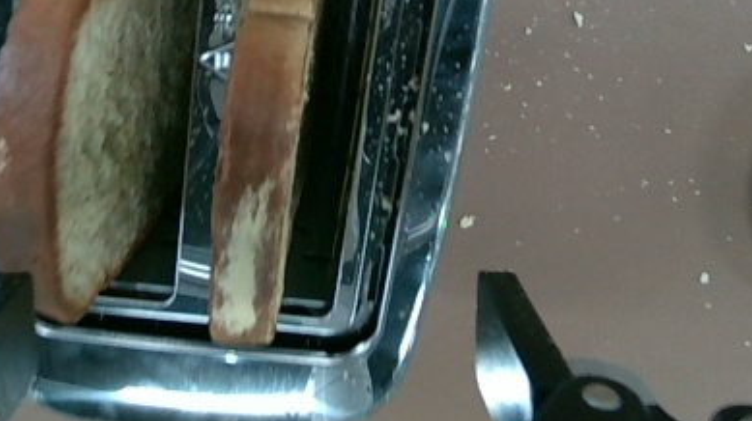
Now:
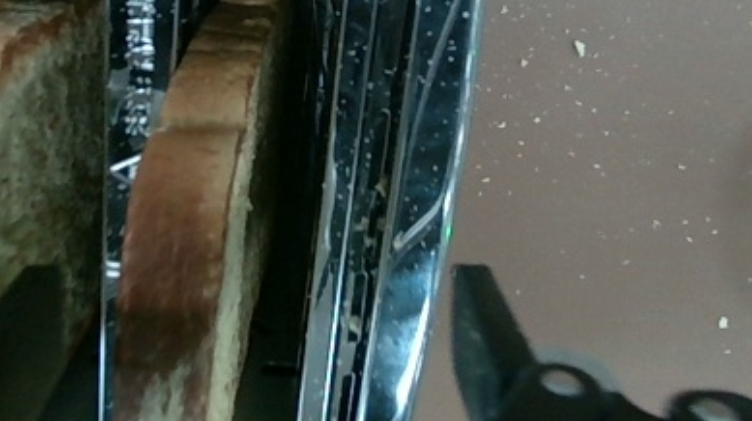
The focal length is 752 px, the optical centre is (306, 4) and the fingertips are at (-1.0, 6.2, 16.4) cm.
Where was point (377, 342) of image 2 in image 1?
[406, 213]
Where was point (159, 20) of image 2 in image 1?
out of view
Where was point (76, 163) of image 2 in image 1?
[162, 65]
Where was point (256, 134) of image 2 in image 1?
[316, 32]
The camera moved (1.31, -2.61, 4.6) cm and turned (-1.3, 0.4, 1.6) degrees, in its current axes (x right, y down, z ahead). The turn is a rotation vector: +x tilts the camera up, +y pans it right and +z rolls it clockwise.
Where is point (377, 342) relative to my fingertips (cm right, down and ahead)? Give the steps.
In image 1: (406, 213)
Lens distortion: small
With the camera's turn undone = (406, 213) rotated by (1.3, -0.4, -1.6) degrees = (406, 192)
Parallax in y = 192 − 342 = -150 px
Pixels from centre = 192 − 4 = 188 px
Depth = (focal length × move down − pixels from centre × move ahead) ÷ parallax = (752 × (-2.61) − 188 × 4.6) ÷ (-150) = (-1962.72 − 864.8) ÷ (-150) = -2827.52 ÷ (-150) = 18.9 cm
Right of the camera = (x − centre x) × depth ÷ focal length = (377 − 306) × 18.9 ÷ 752 = 1.8 cm
Down from the camera = (y − centre y) × depth ÷ focal length = (342 − 4) × 18.9 ÷ 752 = 8.5 cm
From the fingertips = (right, down, depth) − fingertips = (1.8, 8.5, 18.9) − (-1.0, 6.2, 16.4) = (2.8, 2.3, 2.5) cm
If I closed now, would that point be between the fingertips? no
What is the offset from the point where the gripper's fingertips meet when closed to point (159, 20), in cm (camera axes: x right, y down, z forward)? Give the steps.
In image 1: out of view, so can't triangulate
Depth ≈ 16.2 cm
Right of the camera = (x − centre x) × depth ÷ focal length = (159 − 306) × 16.2 ÷ 752 = -3.2 cm
Down from the camera = (y − centre y) × depth ÷ focal length = (20 − 4) × 16.2 ÷ 752 = 0.3 cm
From the fingertips = (right, down, depth) − fingertips = (-3.2, 0.3, 16.2) − (-1.0, 6.2, 16.4) = (-2.2, -5.9, -0.2) cm
If I closed now, would that point be between the fingertips? no
